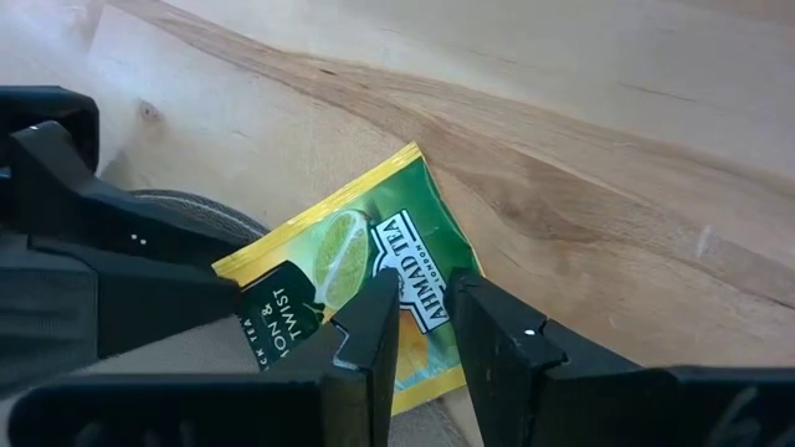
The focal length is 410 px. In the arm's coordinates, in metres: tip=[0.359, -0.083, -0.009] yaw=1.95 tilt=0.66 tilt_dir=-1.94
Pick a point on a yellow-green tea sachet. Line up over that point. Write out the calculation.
Yellow-green tea sachet: pixel (354, 268)
Spot straight below the gripper: (433, 291)
Gap right in the picture ≈ -0.019 m
Gap up in the picture ≈ 0.006 m
Picture right, in the arm's axes = (cos(yaw), sin(yaw)) = (cos(1.95), sin(1.95)) = (-0.370, 0.929)
Picture up, in the arm's axes = (-sin(yaw), cos(yaw)) = (-0.929, -0.370)
Move = gap right × picture right + gap up × picture up = -0.019 × (-0.370, 0.929) + 0.006 × (-0.929, -0.370) = (0.001, -0.020) m
Goal = tip + move = (0.359, -0.083) + (0.001, -0.020) = (0.360, -0.103) m
Length of the move = √(0.001² + (-0.020)²) = 0.02002 m
Lined up to begin with (within 0.02 m)? 0.02002 ≥ 0.02, so no
